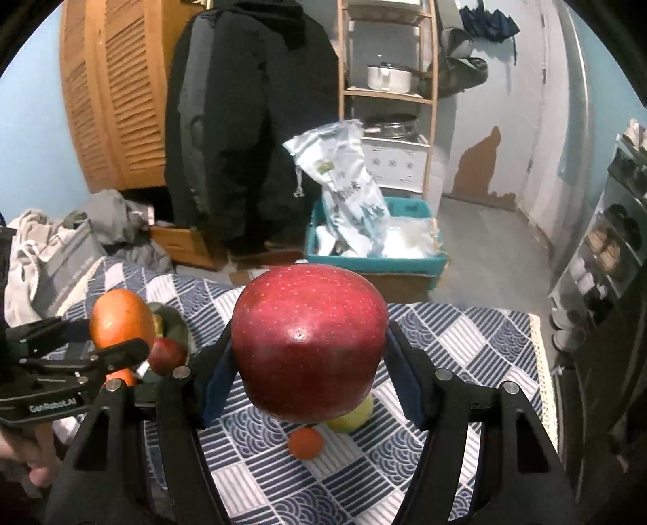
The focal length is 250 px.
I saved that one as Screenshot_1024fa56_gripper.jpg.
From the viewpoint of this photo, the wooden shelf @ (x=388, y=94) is 60.3 cm away.
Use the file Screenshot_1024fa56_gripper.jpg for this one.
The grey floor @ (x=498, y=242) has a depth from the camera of 115.5 cm.
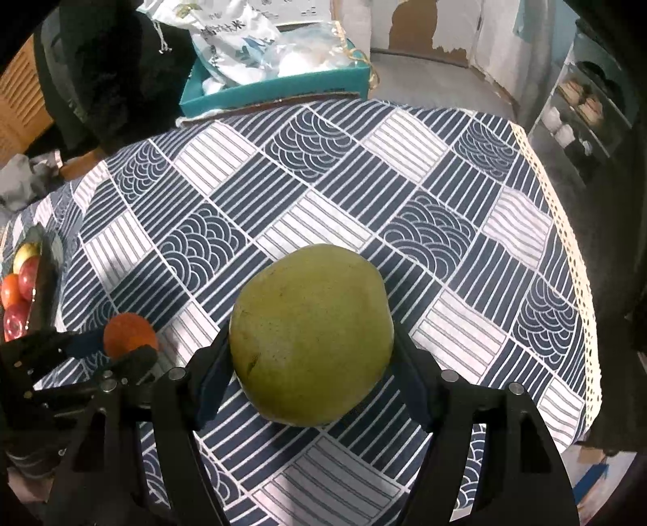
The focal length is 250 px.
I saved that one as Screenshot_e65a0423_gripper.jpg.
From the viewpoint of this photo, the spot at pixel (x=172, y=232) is 21.8 cm away.
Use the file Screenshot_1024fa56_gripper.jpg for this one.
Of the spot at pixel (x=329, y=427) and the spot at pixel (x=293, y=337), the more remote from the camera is the spot at pixel (x=329, y=427).
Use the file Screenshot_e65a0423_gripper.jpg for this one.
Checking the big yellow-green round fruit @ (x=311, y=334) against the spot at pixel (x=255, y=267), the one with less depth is the big yellow-green round fruit @ (x=311, y=334).
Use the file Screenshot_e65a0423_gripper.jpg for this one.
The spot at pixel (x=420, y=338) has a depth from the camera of 17.0 cm.
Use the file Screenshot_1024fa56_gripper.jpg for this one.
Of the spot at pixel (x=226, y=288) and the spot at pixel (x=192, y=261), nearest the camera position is the spot at pixel (x=226, y=288).
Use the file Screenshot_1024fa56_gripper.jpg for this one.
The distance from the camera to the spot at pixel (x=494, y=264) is 103.2 cm.
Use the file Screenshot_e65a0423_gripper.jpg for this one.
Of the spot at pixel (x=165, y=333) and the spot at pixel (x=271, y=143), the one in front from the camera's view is the spot at pixel (x=165, y=333).
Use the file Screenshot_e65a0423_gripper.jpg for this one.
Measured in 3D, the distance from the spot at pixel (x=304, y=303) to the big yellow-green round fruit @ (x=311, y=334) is 1.0 cm.
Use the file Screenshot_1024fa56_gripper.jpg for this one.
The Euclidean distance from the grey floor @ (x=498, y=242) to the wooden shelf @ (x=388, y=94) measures 108.2 cm.
